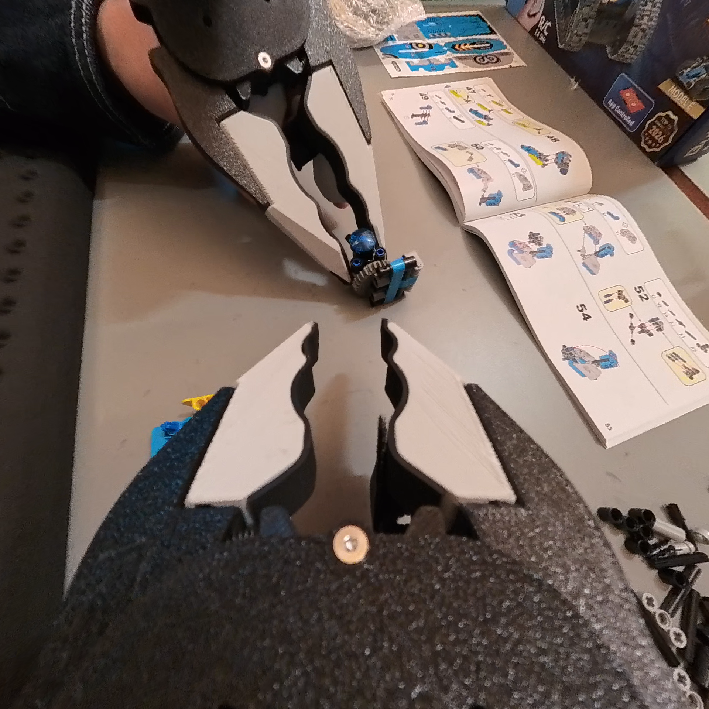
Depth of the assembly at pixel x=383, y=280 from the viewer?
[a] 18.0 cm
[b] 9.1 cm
a
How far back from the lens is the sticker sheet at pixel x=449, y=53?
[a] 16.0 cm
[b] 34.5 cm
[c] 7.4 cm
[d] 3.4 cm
b
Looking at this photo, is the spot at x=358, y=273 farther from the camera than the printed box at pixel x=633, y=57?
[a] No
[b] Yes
a
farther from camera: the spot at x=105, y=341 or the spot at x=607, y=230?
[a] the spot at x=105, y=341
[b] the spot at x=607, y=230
b
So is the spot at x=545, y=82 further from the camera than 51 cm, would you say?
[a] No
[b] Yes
a
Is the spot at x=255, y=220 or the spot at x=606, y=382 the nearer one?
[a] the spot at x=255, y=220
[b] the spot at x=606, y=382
b
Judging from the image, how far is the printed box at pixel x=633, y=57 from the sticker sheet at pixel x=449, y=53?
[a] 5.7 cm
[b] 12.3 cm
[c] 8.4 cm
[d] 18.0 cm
d
